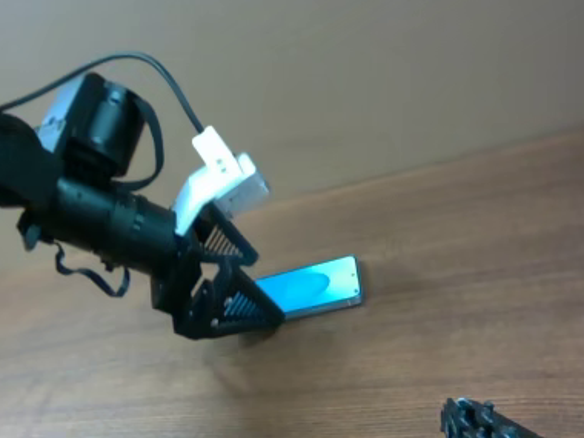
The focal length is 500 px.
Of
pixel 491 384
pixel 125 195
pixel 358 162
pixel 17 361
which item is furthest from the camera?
pixel 358 162

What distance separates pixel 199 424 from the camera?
347 mm

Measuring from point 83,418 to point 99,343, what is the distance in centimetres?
10.8

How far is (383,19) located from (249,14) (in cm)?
14.0

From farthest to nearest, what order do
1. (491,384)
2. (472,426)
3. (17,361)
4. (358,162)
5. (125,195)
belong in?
1. (358,162)
2. (17,361)
3. (125,195)
4. (491,384)
5. (472,426)

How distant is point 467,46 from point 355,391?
0.38m

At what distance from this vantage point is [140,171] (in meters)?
0.66

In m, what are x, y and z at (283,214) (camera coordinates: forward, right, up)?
(0.619, -0.013, 0.005)

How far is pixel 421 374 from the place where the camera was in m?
0.34

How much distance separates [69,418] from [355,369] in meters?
0.24

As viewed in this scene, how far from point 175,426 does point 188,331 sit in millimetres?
71

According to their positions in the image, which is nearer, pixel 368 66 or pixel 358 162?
pixel 368 66

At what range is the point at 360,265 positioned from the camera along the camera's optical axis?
46.8 centimetres

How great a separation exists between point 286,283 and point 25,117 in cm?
44.6

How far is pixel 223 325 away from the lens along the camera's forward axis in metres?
0.38

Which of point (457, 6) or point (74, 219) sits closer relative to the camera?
point (74, 219)

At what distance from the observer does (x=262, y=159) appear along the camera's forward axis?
2.061 ft

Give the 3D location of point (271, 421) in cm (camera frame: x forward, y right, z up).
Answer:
(33.1, -1.4, -13.6)

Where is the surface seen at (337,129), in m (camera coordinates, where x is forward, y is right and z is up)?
(0.602, 0.050, 0.103)

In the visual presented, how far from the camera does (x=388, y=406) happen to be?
0.32 metres

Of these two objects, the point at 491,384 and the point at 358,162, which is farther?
the point at 358,162

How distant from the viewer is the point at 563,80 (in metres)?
0.56

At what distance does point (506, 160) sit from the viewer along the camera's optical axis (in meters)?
0.56
